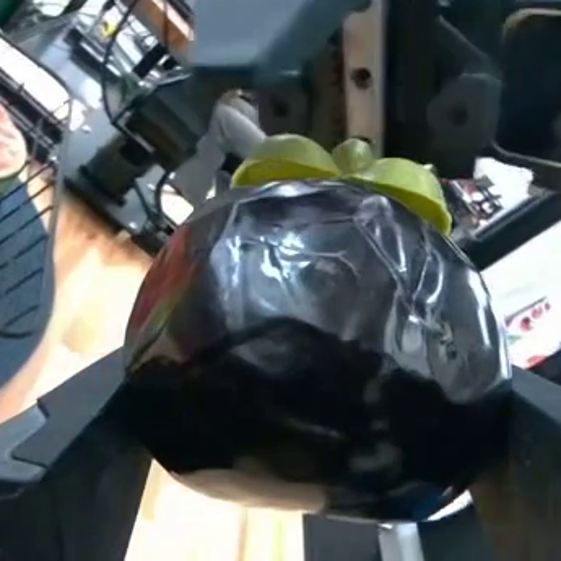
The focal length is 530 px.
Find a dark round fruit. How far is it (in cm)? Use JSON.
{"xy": [314, 397], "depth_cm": 7.1}
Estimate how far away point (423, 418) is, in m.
0.07
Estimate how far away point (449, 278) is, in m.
0.08
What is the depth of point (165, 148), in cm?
56.4
